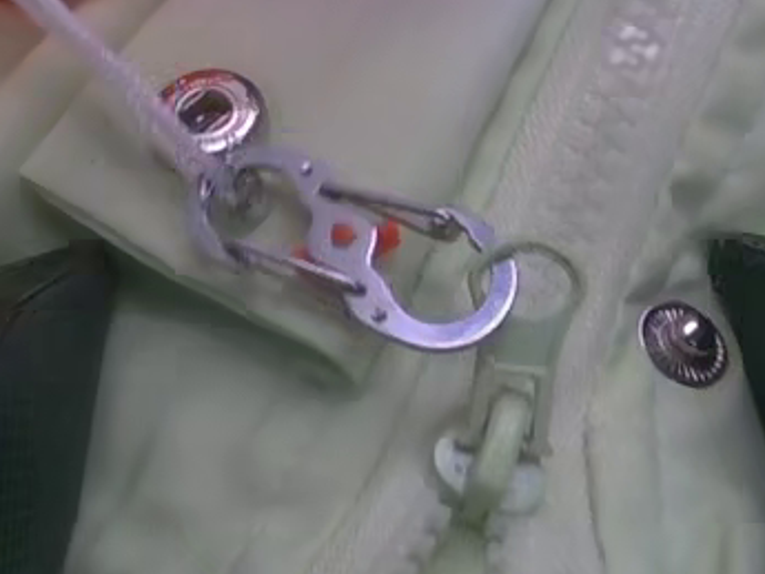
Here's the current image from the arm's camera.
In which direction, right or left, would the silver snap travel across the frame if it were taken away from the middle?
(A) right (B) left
(A)
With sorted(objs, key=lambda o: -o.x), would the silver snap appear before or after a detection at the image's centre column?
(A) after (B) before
(B)
